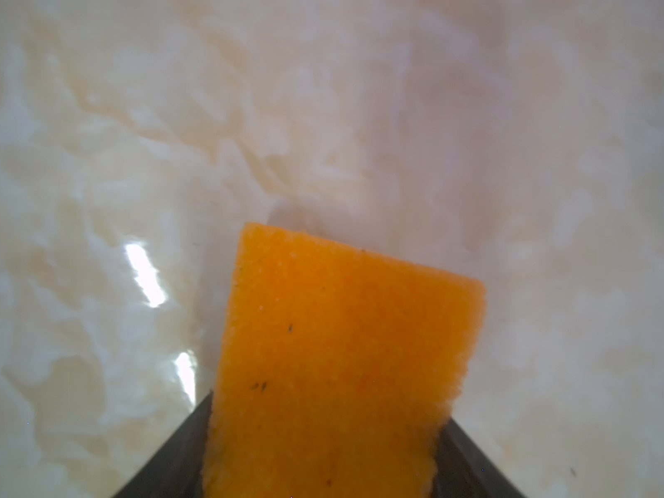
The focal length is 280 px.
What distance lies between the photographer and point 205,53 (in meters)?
0.090

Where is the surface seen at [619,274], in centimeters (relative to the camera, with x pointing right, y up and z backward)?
(13.0, -1.1, -13.4)

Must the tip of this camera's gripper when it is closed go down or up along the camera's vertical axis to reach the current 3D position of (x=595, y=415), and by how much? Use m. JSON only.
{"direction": "down", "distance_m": 0.024}

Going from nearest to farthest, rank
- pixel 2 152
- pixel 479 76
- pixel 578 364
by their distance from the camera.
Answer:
pixel 2 152, pixel 479 76, pixel 578 364

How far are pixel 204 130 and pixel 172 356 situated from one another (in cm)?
7.6

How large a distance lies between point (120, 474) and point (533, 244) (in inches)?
7.27

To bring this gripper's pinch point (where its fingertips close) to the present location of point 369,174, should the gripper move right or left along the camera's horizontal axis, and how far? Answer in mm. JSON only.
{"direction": "right", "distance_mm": 20}

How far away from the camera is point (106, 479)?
99mm

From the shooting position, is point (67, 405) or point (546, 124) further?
point (546, 124)

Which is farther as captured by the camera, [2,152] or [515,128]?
[515,128]

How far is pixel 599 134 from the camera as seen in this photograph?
12.3 cm

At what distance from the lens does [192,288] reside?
0.320ft

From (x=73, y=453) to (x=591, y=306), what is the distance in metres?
0.219

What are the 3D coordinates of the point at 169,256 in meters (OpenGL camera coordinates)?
(-0.057, -0.002, -0.095)

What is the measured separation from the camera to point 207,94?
0.299 feet

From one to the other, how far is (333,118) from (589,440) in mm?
185

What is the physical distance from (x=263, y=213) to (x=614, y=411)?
0.616ft

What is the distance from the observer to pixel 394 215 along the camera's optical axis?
4.31 inches

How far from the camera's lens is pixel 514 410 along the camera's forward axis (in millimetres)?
132

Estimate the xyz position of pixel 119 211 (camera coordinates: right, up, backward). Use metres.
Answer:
(-0.072, 0.012, -0.090)

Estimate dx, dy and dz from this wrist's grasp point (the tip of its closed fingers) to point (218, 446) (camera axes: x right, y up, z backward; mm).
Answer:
(-23, 4, 24)

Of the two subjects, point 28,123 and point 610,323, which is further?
point 610,323

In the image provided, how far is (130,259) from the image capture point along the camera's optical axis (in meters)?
0.092

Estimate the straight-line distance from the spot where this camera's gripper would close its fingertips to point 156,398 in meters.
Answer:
0.059

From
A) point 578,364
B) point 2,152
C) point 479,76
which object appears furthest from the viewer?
point 578,364

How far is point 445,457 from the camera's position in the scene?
73 mm

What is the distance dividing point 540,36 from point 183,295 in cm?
16.3
